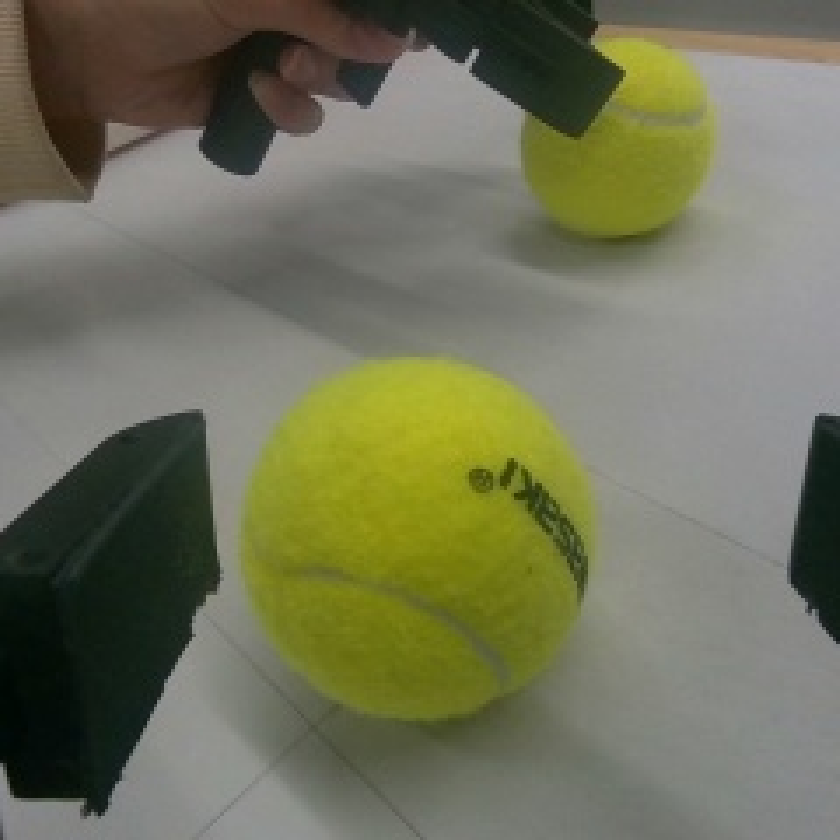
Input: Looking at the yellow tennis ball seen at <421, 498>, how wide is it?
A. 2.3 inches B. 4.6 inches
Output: A
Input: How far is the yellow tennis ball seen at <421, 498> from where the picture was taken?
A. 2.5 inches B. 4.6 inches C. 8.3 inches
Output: B
